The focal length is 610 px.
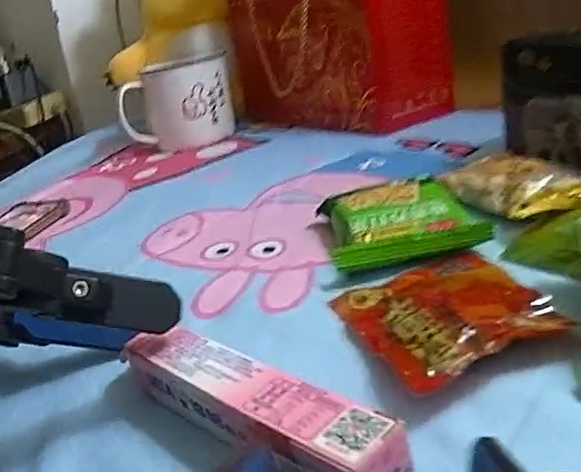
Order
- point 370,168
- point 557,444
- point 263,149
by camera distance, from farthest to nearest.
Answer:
1. point 263,149
2. point 370,168
3. point 557,444

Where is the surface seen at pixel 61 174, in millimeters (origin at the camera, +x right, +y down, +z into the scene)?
(-238, -68, 608)

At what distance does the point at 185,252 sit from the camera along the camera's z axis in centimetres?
35.1

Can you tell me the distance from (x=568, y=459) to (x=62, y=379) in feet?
0.684

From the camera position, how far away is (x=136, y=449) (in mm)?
203

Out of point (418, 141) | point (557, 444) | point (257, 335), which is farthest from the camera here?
point (418, 141)

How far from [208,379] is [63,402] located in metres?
0.088

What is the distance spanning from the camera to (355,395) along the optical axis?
20.2 cm

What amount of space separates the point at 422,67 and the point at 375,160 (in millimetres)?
141

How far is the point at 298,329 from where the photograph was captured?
0.249 meters

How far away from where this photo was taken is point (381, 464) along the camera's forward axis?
0.151 metres

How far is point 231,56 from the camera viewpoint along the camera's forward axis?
0.642 metres

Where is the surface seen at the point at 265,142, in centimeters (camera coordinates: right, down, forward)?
(-2.3, -8.4, 55.1)

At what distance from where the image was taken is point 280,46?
22.61 inches

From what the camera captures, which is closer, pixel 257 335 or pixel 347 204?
pixel 257 335

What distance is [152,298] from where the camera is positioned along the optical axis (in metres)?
0.209

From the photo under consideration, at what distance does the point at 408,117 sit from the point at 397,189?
0.227 meters

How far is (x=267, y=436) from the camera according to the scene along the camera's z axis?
0.168 metres

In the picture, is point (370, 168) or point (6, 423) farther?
point (370, 168)

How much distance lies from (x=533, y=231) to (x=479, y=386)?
0.113 m

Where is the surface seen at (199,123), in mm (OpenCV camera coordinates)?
(-88, -108, 583)

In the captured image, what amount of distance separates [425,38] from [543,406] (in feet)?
1.349

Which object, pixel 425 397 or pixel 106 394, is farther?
pixel 106 394
